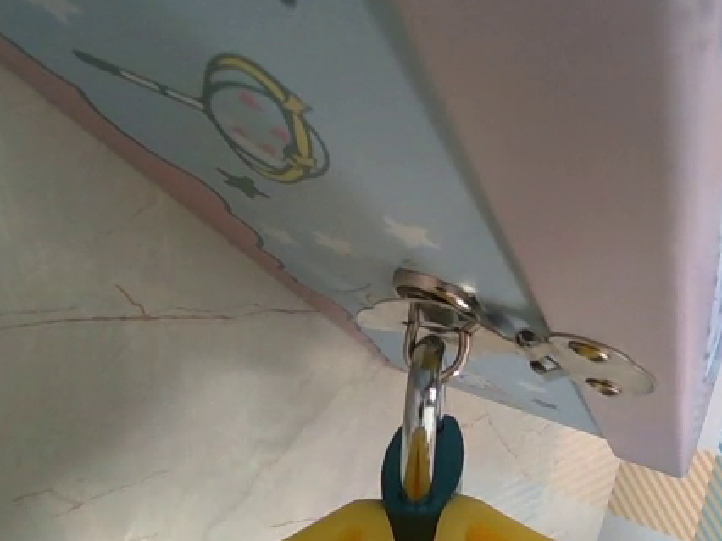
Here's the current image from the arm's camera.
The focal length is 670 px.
In camera coordinates, the spot at (358, 197) has a depth of six centimetres.
Measured from the camera, the padlock @ (419, 492) is nine centimetres away.
Weighing the spot at (9, 507) against the spot at (0, 29) for camera distance, the nearer is the spot at (0, 29).
